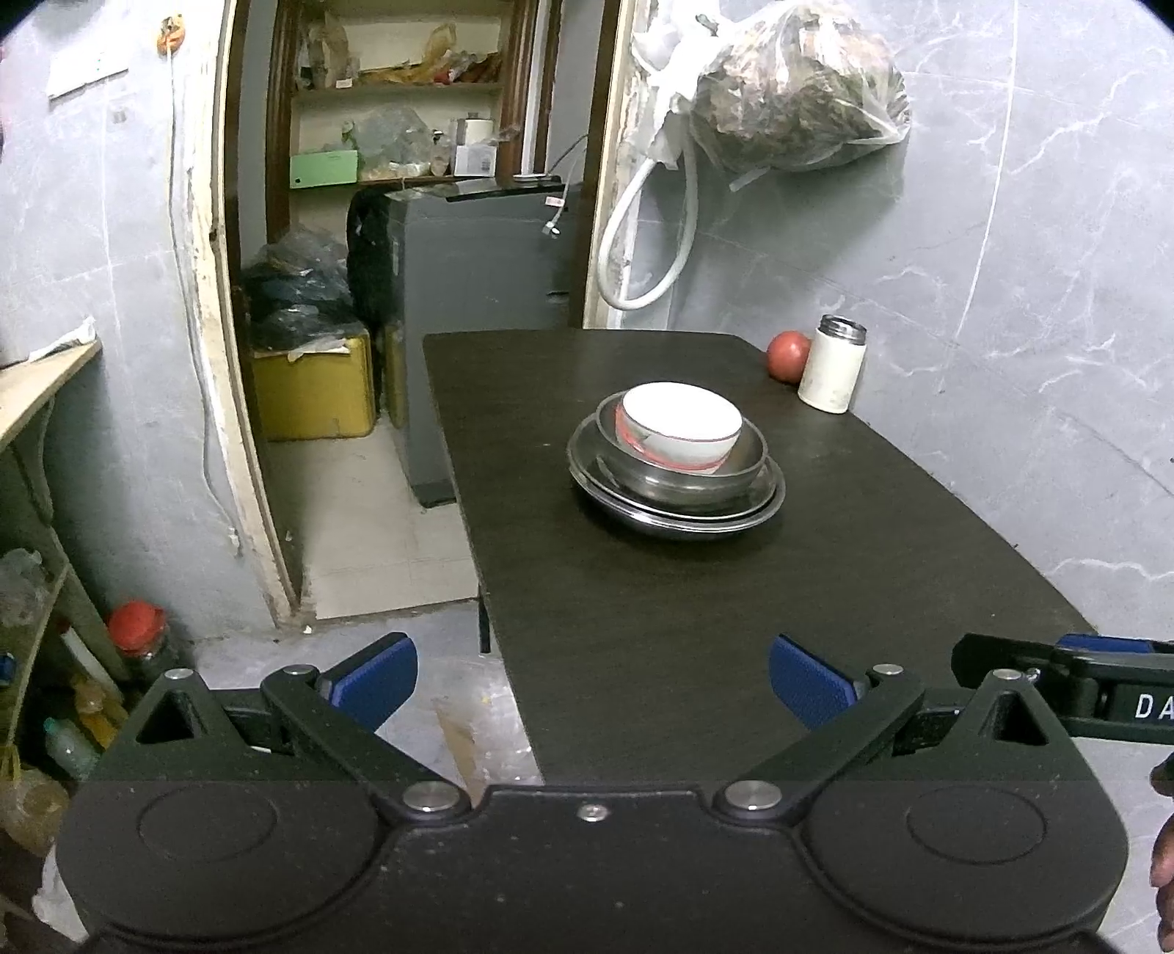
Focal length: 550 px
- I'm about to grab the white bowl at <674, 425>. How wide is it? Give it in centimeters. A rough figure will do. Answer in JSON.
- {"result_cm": 8}
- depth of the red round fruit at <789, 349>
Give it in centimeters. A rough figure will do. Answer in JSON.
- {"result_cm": 64}
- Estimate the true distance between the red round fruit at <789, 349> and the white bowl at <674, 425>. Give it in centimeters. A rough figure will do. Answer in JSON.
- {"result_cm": 36}
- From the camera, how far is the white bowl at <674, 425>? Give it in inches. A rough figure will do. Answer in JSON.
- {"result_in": 14}
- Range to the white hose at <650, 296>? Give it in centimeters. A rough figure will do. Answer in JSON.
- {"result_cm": 90}
